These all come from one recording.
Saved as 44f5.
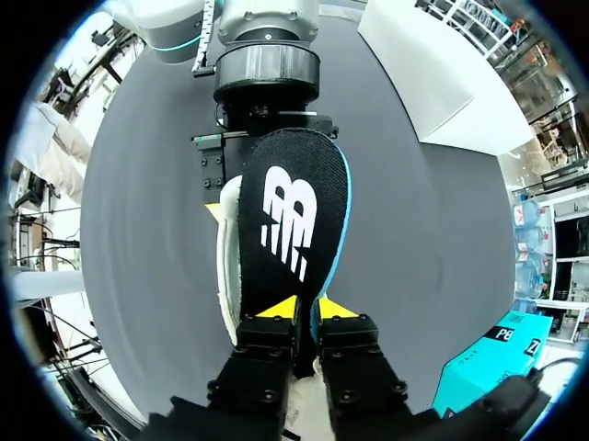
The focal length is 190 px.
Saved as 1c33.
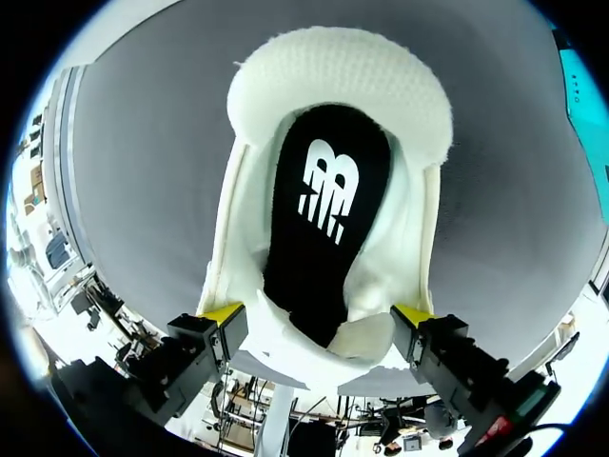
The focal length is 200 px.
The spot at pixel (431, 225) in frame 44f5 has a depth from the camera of 24 cm.
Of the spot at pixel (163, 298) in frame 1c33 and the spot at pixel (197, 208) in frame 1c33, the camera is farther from the spot at pixel (163, 298) in frame 1c33.
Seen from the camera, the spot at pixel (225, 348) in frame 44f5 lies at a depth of 20 cm.
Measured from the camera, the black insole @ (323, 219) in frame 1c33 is 12 cm away.
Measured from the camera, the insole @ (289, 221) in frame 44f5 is 10 cm away.
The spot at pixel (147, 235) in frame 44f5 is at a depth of 20 cm.
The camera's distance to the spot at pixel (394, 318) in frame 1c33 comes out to 10 cm.
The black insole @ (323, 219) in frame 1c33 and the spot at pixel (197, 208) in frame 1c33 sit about 13 cm from each other.
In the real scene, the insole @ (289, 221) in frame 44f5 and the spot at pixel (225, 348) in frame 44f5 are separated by 21 cm, point to point.
